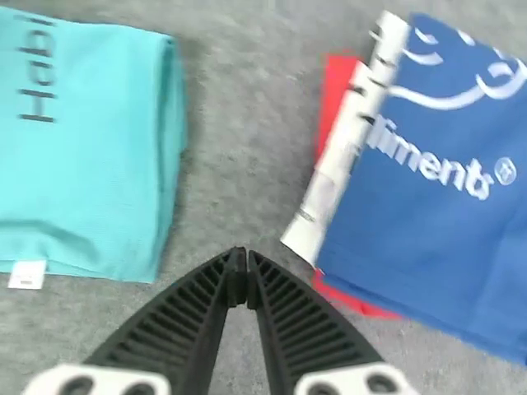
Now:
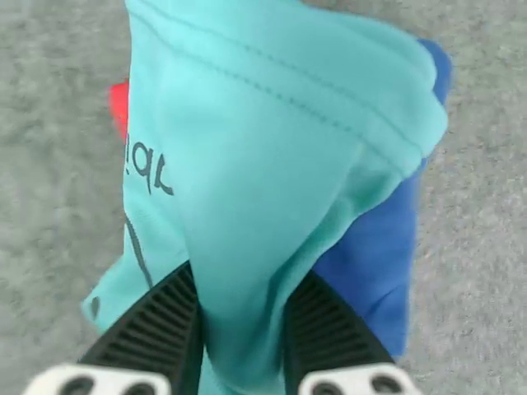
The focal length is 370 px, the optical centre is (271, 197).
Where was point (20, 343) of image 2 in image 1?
[167, 254]
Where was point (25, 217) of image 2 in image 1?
[214, 141]
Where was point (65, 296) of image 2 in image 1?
[222, 224]
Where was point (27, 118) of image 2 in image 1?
[245, 57]
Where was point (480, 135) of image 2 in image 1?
out of view
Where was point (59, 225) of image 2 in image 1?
[239, 158]
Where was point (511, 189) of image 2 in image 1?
out of view
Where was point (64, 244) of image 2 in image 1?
[237, 177]
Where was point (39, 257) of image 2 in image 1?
[213, 180]
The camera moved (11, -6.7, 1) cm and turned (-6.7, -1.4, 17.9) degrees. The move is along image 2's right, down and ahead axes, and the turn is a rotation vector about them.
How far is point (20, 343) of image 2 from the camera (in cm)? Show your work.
In image 1: (167, 254)
Lens distortion: small
With the camera's turn undone = (167, 254) rotated by (6.7, 1.4, -17.9) degrees = (193, 238)
Disparity in x = 193 - 20 = 173 px
Pixels from centre = 193 - 271 = -78 px
Depth = (focal length · move right - pixels from centre · move ahead) / disparity = (370 · 11 - (-78) · 1) / 173 = (4070 - (-78)) / 173 = 4148 / 173 = 24.0 cm
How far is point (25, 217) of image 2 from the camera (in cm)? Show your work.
In image 1: (214, 141)
Lens distortion: small
With the camera's turn undone = (214, 141) rotated by (6.7, 1.4, -17.9) degrees = (200, 116)
Disparity in x = 200 - 25 = 175 px
Pixels from centre = 200 - 271 = -71 px
Depth = (focal length · move right - pixels from centre · move ahead) / disparity = (370 · 11 - (-71) · 1) / 175 = (4070 - (-71)) / 175 = 4141 / 175 = 23.7 cm
